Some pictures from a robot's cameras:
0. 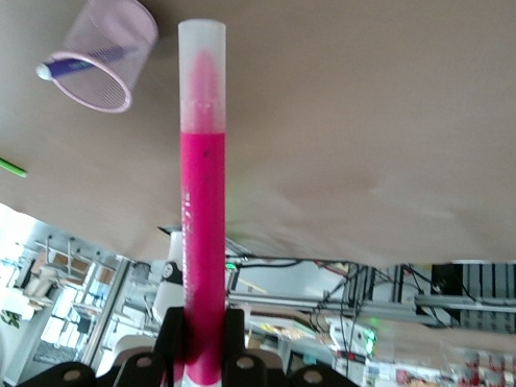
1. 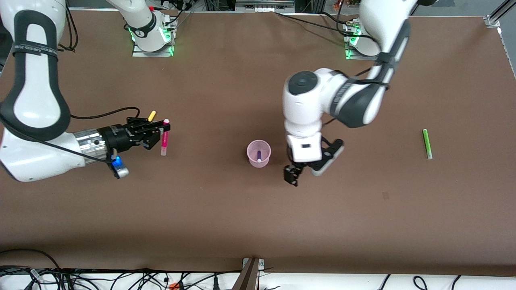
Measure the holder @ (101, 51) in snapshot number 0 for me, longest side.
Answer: roughly 13.2 cm
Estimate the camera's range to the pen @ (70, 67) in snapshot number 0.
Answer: roughly 41.0 cm
